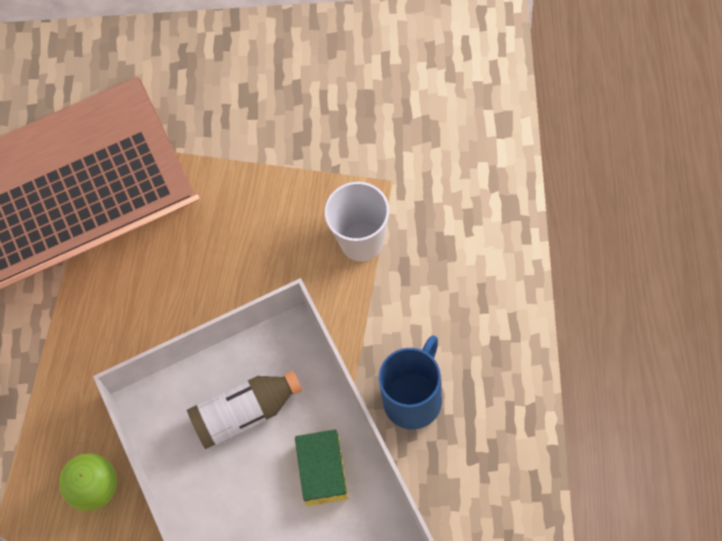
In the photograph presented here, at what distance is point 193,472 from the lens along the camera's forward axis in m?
1.87

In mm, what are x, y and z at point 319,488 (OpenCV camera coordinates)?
(-52, 278, 1812)

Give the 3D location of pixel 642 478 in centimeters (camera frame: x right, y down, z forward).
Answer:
(53.0, 39.2, 267.9)

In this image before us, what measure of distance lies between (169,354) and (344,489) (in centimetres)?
29.9

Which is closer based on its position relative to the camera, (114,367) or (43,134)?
(114,367)

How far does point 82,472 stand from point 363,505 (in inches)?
14.25

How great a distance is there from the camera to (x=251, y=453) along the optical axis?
1874 millimetres

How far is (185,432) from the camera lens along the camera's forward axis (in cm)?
189.1

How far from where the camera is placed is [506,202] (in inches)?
78.26

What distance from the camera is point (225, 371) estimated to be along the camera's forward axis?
1919 millimetres

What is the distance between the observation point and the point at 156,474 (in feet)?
6.14

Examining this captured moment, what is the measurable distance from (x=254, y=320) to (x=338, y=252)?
157mm

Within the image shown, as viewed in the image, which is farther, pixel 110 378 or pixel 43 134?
pixel 43 134

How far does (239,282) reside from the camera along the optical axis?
77.54 inches

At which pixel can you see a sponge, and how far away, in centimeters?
(321, 468), 182.2 centimeters

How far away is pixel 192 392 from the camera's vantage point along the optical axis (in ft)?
6.27

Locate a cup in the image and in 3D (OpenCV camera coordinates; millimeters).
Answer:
[358,219], at (-3, -71, 1978)

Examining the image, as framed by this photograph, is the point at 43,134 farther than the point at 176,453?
Yes

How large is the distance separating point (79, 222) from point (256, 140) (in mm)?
278
